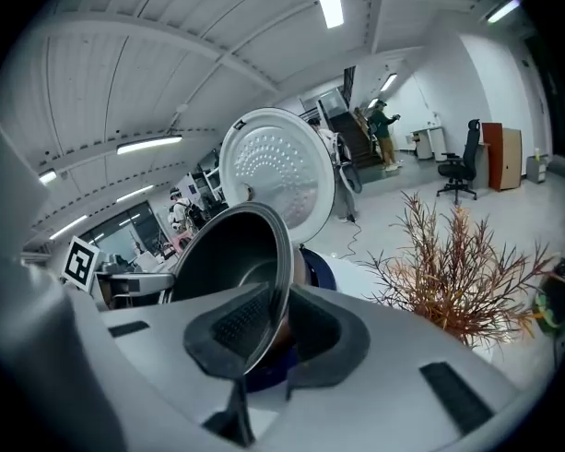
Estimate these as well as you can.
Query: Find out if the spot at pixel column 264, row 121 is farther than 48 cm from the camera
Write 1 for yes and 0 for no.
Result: 0
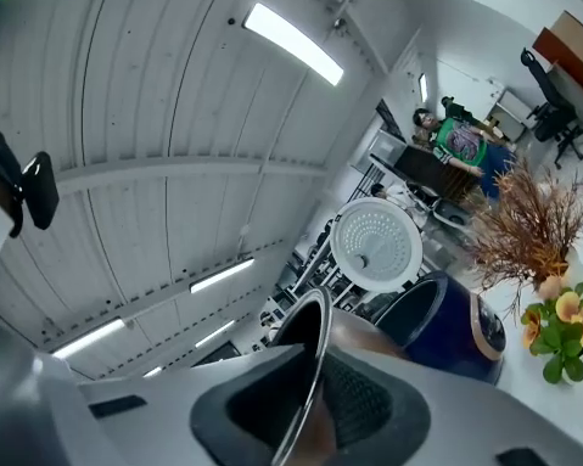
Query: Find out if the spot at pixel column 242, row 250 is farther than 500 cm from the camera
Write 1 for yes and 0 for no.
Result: 0
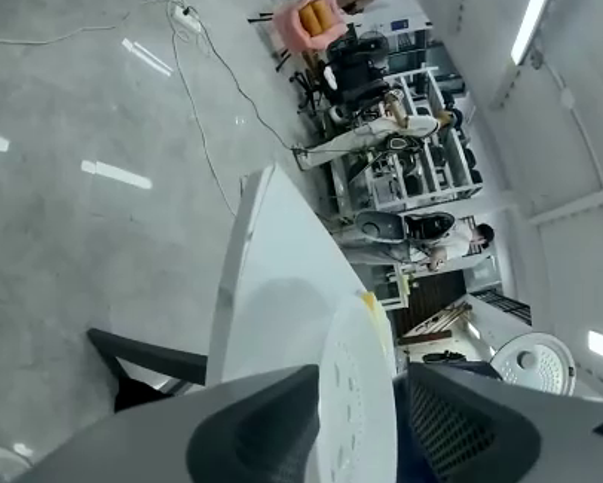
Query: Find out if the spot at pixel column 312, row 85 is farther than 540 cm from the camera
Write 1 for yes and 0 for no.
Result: 0
